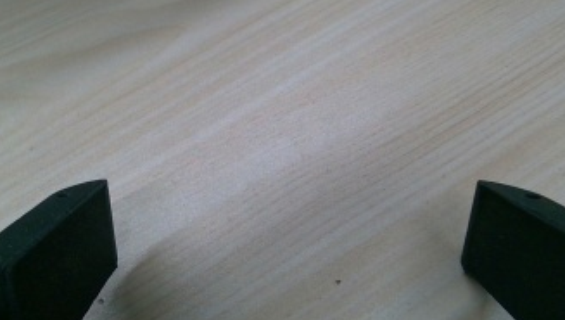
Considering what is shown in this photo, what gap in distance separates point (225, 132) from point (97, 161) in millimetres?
65

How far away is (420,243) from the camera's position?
0.16 meters

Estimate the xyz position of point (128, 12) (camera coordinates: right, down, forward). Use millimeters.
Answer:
(-97, -93, 233)

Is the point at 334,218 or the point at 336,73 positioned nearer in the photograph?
the point at 334,218

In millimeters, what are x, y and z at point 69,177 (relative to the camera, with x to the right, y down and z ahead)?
(-103, 8, 173)

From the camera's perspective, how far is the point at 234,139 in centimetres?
18.5

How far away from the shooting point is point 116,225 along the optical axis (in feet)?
0.53

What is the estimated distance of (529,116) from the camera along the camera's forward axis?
0.634 feet

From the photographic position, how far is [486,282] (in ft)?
0.38

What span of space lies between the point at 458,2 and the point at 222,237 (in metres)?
0.20

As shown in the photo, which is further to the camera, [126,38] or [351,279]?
[126,38]

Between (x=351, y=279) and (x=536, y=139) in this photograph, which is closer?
(x=351, y=279)

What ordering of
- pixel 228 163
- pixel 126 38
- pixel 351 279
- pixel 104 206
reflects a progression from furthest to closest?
1. pixel 126 38
2. pixel 228 163
3. pixel 351 279
4. pixel 104 206

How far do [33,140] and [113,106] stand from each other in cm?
4.4

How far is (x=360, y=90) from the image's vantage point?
0.20 metres

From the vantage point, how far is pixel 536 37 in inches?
8.70

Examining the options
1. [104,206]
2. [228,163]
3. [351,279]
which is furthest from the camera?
[228,163]

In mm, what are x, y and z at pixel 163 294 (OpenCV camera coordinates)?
(-49, 55, 147)

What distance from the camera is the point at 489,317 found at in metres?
0.14

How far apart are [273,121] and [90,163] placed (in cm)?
9.3

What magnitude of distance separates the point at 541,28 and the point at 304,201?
6.80 inches

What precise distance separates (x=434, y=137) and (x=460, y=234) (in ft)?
0.16

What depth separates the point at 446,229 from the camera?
163 millimetres
